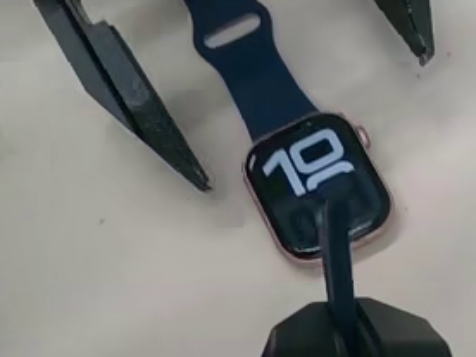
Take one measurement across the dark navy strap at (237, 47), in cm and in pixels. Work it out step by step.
True size ≈ 2.4 cm
Edge pixels: (208, 62), (272, 30)
Size in pixels = sqrt((272 - 208)^2 + (62 - 30)^2) = 72 px
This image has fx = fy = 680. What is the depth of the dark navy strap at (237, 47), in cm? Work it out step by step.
Distance = focal length * true size / size in pixels = 680 * 2.4 / 72 = 22.7 cm
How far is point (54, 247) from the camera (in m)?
0.208
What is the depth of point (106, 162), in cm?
21.8
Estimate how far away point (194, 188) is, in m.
0.208
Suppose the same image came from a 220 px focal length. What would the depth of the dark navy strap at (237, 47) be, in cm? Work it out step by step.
Distance = focal length * true size / size in pixels = 220 * 2.4 / 72 = 7.3 cm
